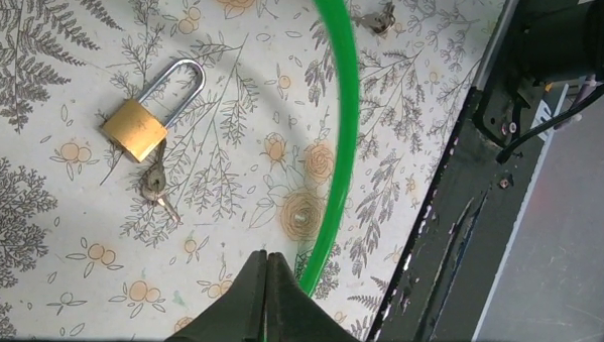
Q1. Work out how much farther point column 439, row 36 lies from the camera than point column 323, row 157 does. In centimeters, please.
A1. 5.9 centimeters

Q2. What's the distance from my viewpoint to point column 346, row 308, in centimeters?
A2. 35.0 centimeters

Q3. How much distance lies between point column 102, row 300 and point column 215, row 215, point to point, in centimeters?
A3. 8.8 centimeters

